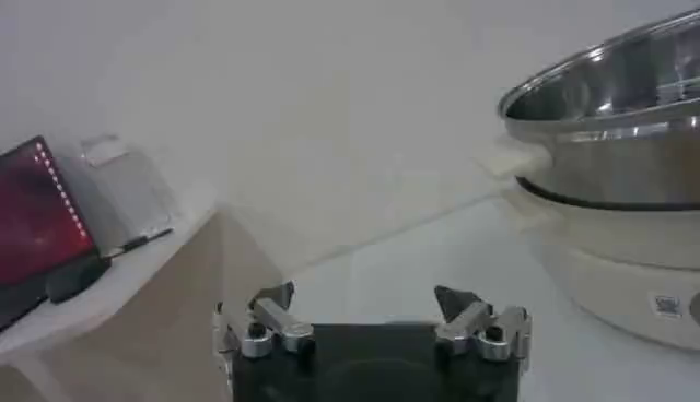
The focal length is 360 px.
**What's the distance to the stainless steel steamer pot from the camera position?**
Approximately 237 millimeters.

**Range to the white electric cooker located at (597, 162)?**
Close to 263 millimeters.

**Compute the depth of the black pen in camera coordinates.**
It's about 644 millimeters away.

